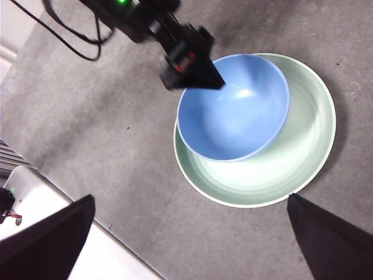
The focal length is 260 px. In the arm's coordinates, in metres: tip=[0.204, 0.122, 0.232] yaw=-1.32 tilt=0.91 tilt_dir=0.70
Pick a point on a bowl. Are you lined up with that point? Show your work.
Bowl: pixel (233, 108)
Going straight down, the gripper lands at: (282, 234)
Gap right in the image ≈ -0.040 m
Gap up in the image ≈ 0.162 m
Image right, in the arm's axes = (cos(yaw), sin(yaw)) = (cos(-1.32), sin(-1.32)) = (0.248, -0.969)
Image up, in the arm's axes = (-sin(yaw), cos(yaw)) = (0.969, 0.248)
Move = gap right × image right + gap up × image up = -0.040 × (0.248, -0.969) + 0.162 × (0.969, 0.248) = (0.147, 0.079) m
Goal = tip + move = (0.204, 0.122) + (0.147, 0.079) = (0.351, 0.201) m
Length of the move = √(0.147² + 0.079²) = 0.167 m
Lined up (within 0.02 m)? 0.167 ≥ 0.02, so no
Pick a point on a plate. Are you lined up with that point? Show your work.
Plate: pixel (279, 169)
Going straight down, the gripper lands at: (282, 234)
Gap right in the image ≈ 0.007 m
Gap up in the image ≈ 0.072 m
Image right, in the arm's axes = (cos(yaw), sin(yaw)) = (cos(-1.32), sin(-1.32)) = (0.248, -0.969)
Image up, in the arm's axes = (-sin(yaw), cos(yaw)) = (0.969, 0.248)
Move = gap right × image right + gap up × image up = 0.007 × (0.248, -0.969) + 0.072 × (0.969, 0.248) = (0.072, 0.011) m
Goal = tip + move = (0.204, 0.122) + (0.072, 0.011) = (0.276, 0.133) m
Length of the move = √(0.072² + 0.011²) = 0.073 m
Lined up (within 0.02 m)? 0.073 ≥ 0.02, so no
